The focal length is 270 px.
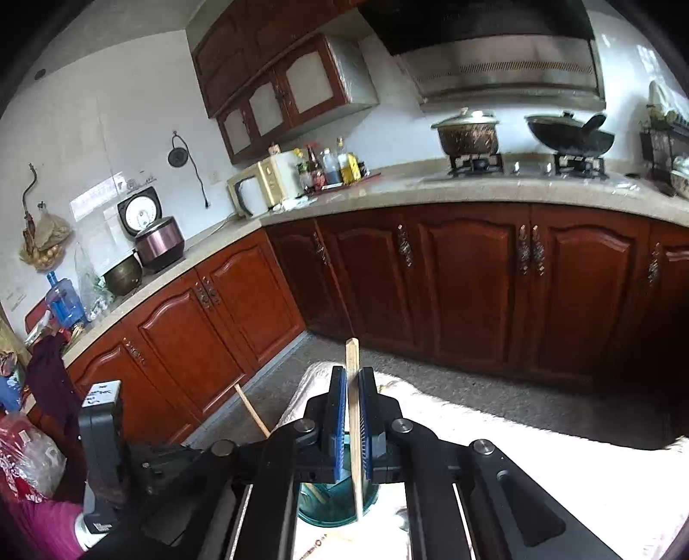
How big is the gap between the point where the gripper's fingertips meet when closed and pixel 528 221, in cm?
72.4

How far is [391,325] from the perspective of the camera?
1.18 metres

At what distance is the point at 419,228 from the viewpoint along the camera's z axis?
2.703 feet

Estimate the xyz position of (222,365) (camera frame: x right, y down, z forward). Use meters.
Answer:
(-0.652, 0.317, 1.228)

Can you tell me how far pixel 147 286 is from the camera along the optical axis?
2.896 feet

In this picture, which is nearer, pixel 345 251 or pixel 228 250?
pixel 345 251

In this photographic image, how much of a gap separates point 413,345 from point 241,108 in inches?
68.39

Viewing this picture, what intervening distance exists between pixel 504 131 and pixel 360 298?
3.439ft

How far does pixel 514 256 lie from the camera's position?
0.67 metres

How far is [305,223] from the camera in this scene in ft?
3.66

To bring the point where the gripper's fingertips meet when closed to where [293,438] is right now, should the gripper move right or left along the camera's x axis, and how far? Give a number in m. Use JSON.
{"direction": "left", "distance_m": 0.018}

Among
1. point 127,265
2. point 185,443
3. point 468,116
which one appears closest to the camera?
point 468,116

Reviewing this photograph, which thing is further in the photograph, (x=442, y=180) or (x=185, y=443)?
(x=185, y=443)

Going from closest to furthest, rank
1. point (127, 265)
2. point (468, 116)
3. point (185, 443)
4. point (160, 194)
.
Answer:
point (468, 116) < point (127, 265) < point (185, 443) < point (160, 194)

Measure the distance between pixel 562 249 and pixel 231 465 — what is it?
0.83m

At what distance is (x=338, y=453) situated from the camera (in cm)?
7.2

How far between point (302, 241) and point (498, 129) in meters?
1.07

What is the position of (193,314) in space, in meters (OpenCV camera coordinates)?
(-0.724, 0.050, 1.077)

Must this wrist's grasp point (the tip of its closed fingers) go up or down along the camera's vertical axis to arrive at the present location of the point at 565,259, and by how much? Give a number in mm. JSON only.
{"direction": "up", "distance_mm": 165}

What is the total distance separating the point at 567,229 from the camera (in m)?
0.52

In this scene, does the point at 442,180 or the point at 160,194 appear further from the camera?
the point at 160,194

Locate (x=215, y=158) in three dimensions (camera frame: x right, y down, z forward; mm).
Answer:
(-946, -1026, 1490)

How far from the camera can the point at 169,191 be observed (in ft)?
4.24

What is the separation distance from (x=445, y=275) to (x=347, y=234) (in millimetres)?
411

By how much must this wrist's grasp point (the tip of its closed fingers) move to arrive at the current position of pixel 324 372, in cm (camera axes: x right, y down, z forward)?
(-5.3, 10.7, 41.0)

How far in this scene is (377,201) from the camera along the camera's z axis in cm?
83.8

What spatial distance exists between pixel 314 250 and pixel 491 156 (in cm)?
85.9
